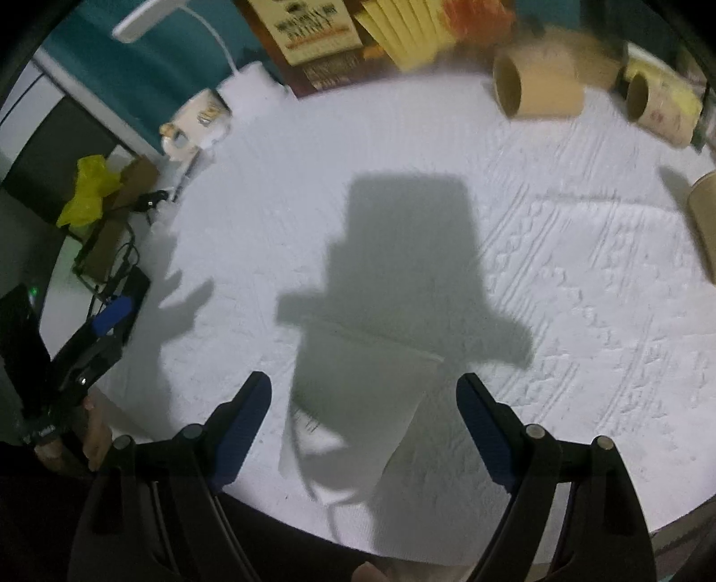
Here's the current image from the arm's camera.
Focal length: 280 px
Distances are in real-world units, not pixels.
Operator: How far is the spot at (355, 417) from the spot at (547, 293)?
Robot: 14.5cm
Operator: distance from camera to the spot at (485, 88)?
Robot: 22.3cm
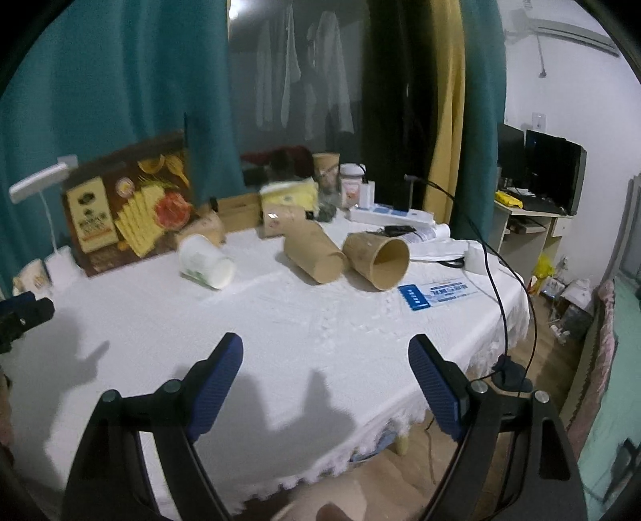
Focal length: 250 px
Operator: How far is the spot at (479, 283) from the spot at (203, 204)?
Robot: 63.7cm
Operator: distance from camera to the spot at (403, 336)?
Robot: 26.4cm
